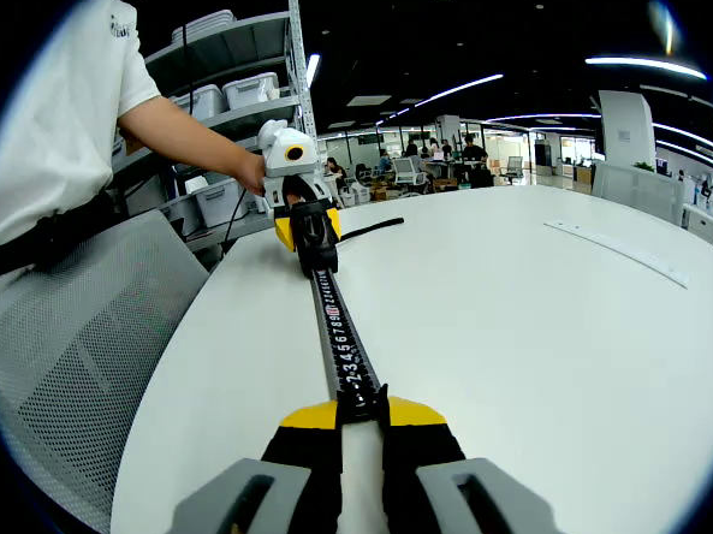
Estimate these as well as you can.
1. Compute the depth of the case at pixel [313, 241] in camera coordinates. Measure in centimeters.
28.5cm
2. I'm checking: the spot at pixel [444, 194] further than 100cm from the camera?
no
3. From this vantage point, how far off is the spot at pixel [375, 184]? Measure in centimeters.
527.8cm
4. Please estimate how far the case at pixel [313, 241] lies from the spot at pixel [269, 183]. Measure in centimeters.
13.6cm
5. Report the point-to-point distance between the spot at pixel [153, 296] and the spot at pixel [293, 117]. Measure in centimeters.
139.2cm
